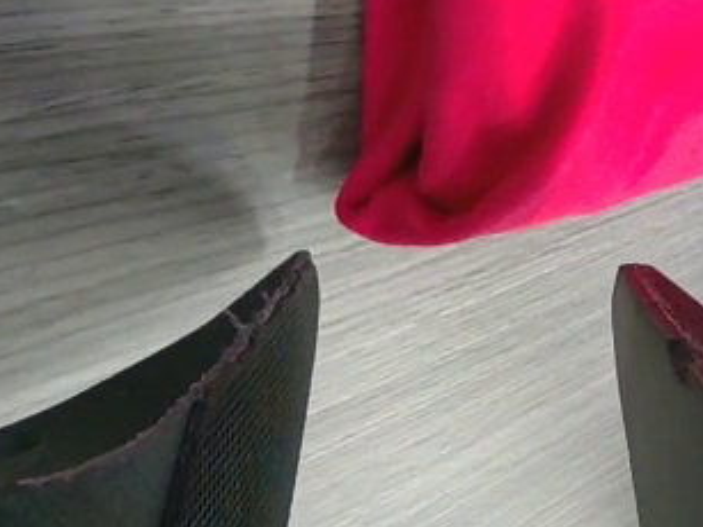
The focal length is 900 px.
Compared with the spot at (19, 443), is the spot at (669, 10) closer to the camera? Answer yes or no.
No.

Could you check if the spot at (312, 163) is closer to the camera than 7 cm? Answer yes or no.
No.

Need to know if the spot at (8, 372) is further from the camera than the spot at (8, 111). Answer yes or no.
Yes.

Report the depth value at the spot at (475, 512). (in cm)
About 26.4 cm.

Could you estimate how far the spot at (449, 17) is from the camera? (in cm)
About 13.6 cm.

